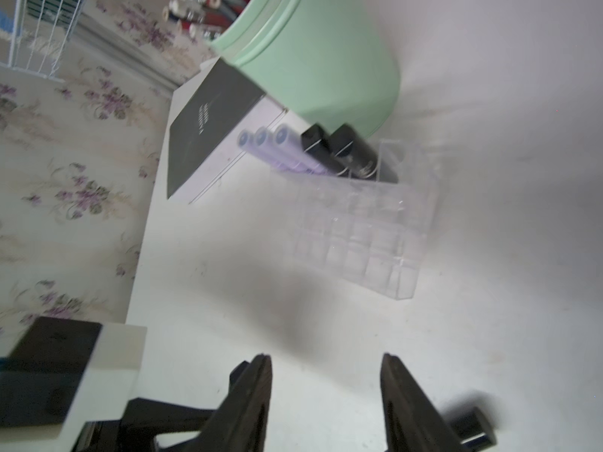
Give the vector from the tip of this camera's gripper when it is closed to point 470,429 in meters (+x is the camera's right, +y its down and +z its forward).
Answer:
(0.098, 0.070, 0.056)

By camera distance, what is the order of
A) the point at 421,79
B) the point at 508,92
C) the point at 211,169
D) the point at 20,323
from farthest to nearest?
the point at 20,323 → the point at 211,169 → the point at 421,79 → the point at 508,92

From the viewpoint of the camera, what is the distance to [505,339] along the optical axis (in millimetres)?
160

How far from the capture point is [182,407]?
177 mm

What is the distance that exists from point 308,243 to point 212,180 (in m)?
0.250

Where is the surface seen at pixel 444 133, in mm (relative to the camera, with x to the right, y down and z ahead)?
(125, -75, 211)

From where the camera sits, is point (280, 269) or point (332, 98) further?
point (280, 269)

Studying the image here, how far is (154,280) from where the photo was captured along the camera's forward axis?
1.772ft

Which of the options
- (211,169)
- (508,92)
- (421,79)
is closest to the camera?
(508,92)

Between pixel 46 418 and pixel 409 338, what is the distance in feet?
0.687

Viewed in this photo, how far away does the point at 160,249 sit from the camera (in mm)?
548

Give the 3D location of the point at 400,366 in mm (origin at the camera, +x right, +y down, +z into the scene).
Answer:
(34, 44, 83)

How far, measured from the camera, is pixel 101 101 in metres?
0.605

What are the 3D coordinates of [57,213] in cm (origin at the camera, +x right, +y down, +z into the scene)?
(-49.0, -2.3, 55.4)

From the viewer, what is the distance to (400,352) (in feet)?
0.667

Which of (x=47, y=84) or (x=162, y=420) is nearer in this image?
(x=162, y=420)

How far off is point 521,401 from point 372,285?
0.389ft

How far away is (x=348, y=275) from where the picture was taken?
244mm

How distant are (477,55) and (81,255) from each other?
0.746 m

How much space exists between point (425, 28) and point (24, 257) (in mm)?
741

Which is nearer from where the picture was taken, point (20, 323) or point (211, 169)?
point (211, 169)

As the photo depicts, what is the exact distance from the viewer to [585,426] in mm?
131

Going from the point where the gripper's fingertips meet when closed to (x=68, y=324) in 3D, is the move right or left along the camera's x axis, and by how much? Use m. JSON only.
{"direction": "left", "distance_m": 0.113}

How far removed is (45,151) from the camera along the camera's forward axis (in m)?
0.541

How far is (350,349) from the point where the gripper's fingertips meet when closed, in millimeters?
154

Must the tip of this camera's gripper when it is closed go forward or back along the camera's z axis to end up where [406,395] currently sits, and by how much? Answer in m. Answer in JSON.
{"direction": "back", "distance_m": 0.024}

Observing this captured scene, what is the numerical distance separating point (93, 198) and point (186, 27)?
0.572 m
